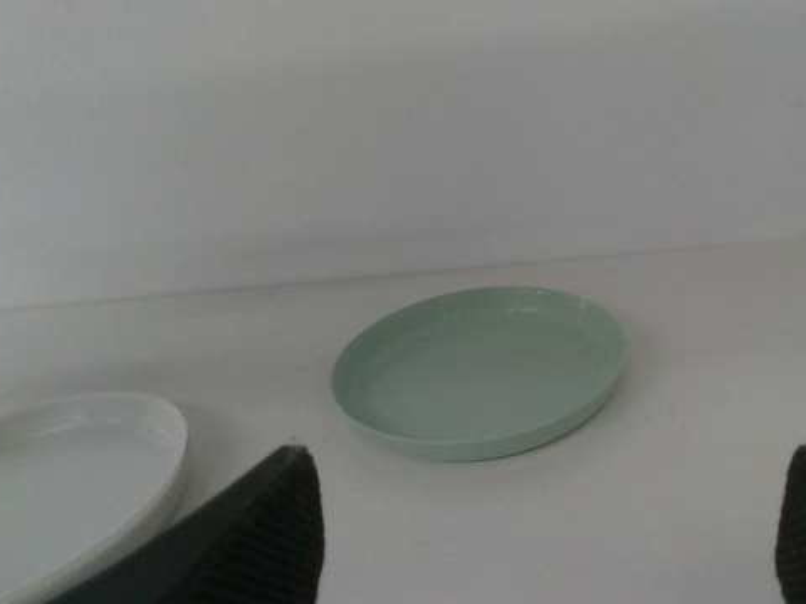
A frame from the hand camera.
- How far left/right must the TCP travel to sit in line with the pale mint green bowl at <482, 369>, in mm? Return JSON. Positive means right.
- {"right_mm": -24}
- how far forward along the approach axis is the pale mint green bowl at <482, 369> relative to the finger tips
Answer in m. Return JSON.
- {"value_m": 0.343}
